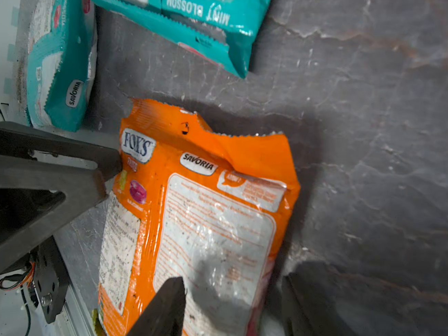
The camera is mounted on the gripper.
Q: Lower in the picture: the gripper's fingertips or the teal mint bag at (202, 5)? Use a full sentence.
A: The gripper's fingertips are lower in the picture.
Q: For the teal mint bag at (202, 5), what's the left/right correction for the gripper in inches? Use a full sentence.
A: Seen from the wrist camera, the teal mint bag at (202, 5) is offset from the fingertips by 0.6 inches left.
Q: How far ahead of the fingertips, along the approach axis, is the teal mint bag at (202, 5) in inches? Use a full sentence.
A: The remaining forward travel before the fingers are even with the teal mint bag at (202, 5) is 2.5 inches.
